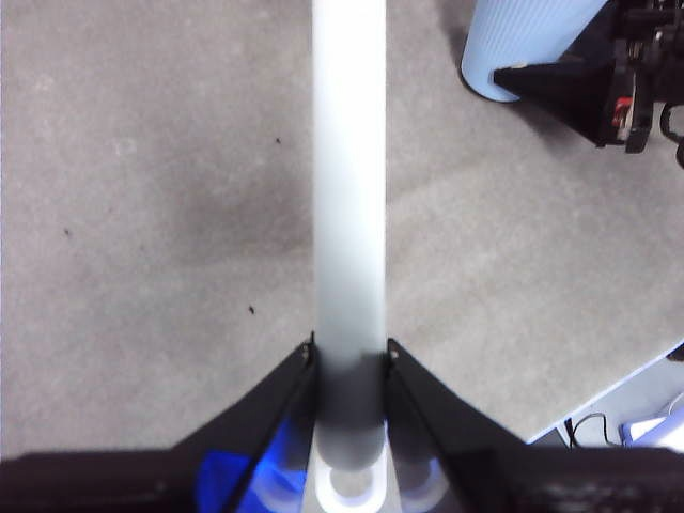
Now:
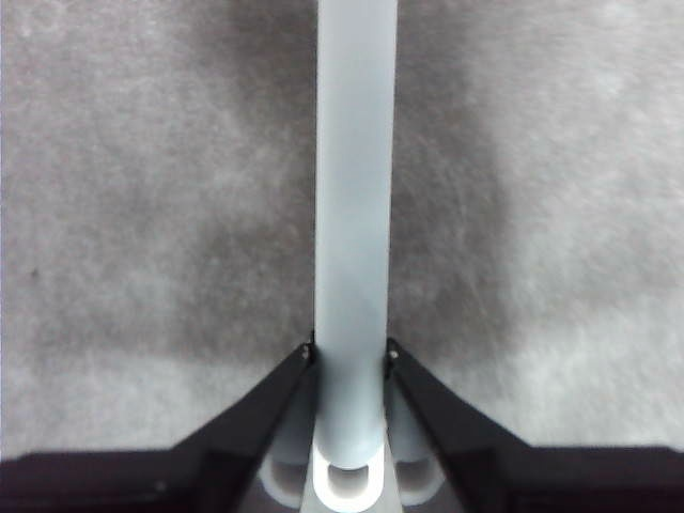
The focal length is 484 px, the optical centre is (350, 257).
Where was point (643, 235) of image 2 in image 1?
[396, 173]
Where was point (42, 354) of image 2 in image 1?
[150, 282]
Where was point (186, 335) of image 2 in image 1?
[215, 258]
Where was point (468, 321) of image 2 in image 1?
hidden
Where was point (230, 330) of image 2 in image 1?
[234, 252]
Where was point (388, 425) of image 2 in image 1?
moved
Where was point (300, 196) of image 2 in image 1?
[250, 190]
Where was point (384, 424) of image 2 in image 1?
moved
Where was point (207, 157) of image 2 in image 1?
[206, 184]
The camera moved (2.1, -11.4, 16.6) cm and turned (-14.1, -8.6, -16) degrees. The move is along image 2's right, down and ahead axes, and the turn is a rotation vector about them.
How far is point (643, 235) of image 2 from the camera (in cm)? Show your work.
In image 1: (396, 173)
Lens distortion: small
Corrected for the turn = (396, 173) rotated by (14.1, 8.6, 16) degrees = (518, 68)
Shift in y = 68 - 235 = -167 px
Pixels from centre = 68 - 257 = -189 px
Depth = (focal length * move down - pixels from centre * move ahead) / shift = (484 * (-11.4) - (-189) * 16.6) / (-167) = (-5517.6 - (-3137.4)) / (-167) = -2380.2 / (-167) = 14.3 cm
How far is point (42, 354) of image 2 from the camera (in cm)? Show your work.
In image 1: (150, 282)
Lens distortion: small
Corrected for the turn = (150, 282) rotated by (14.1, 8.6, 16) degrees = (243, 119)
Shift in y = 119 - 354 = -235 px
Pixels from centre = 119 - 257 = -138 px
Depth = (focal length * move down - pixels from centre * move ahead) / shift = (484 * (-11.4) - (-138) * 16.6) / (-235) = (-5517.6 - (-2290.8)) / (-235) = -3226.8 / (-235) = 13.7 cm
